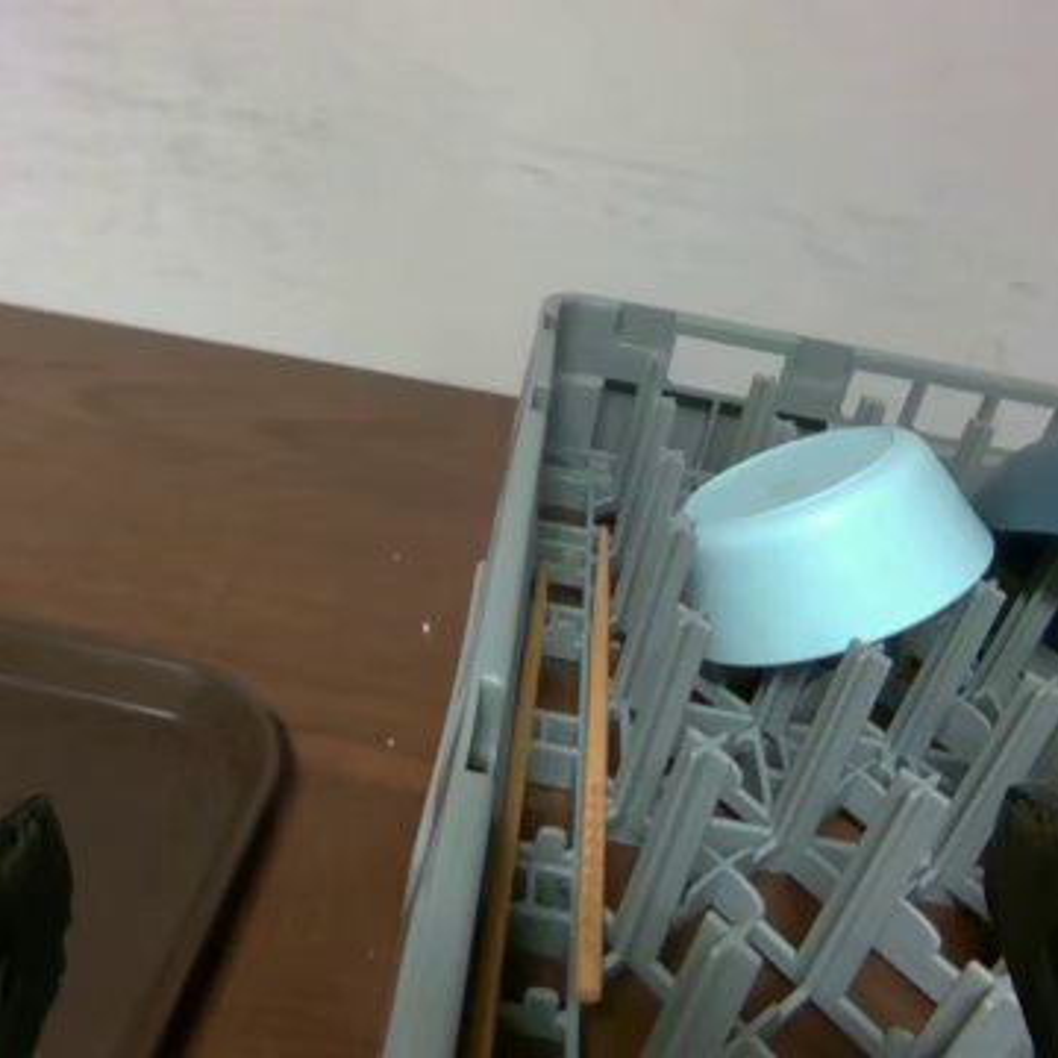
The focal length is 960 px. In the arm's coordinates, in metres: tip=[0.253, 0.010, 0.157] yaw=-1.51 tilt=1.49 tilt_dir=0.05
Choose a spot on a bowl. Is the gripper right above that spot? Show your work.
Bowl: pixel (844, 539)
Spot straight below the gripper: below the image
Gap right in the image ≈ 0.120 m
Gap up in the image ≈ 0.205 m
Image right, in the arm's axes = (cos(yaw), sin(yaw)) = (cos(-1.51), sin(-1.51)) = (0.061, -0.998)
Image up, in the arm's axes = (-sin(yaw), cos(yaw)) = (0.998, 0.061)
Move = gap right * image right + gap up * image up = 0.120 * (0.061, -0.998) + 0.205 * (0.998, 0.061) = (0.212, -0.107) m
New position = tip + move = (0.253, 0.010) + (0.212, -0.107) = (0.465, -0.097) m
Distance to move = sqrt(0.212^2 + (-0.107)^2) = 0.237 m
Lined up (within 0.02 m)? 0.237 >= 0.02, so no
